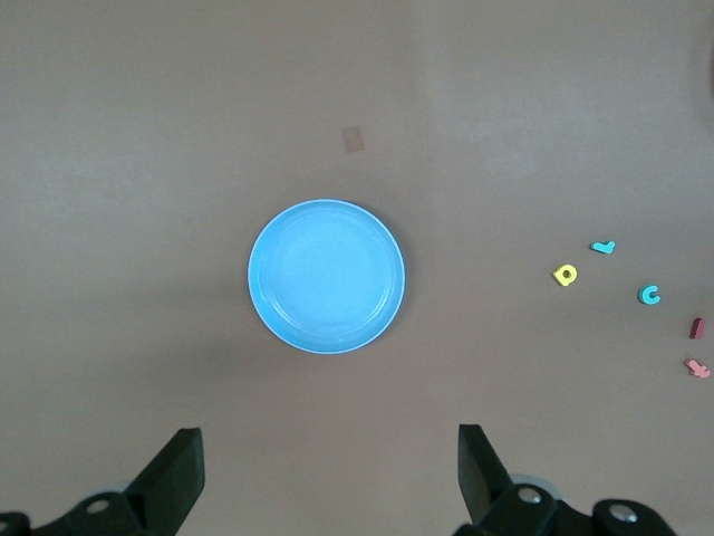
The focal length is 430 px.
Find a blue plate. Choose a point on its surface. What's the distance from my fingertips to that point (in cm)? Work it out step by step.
Where the fingertips would meet: at (333, 436), depth ≈ 16.4 cm
Blue plate: at (325, 277), depth ≈ 56.4 cm
Ahead = object depth − fingertip depth = 56.4 − 16.4 = 40.0 cm
Right of the fingertips ≈ -3.5 cm
Down from the fingertips ≈ -5.6 cm
Distance = √(ahead² + right² + down²) = √(40.0² + (-3.5)² + (-5.6)²) = 40.5 cm
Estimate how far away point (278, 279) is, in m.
0.56
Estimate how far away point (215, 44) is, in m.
0.52
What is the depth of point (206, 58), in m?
0.53
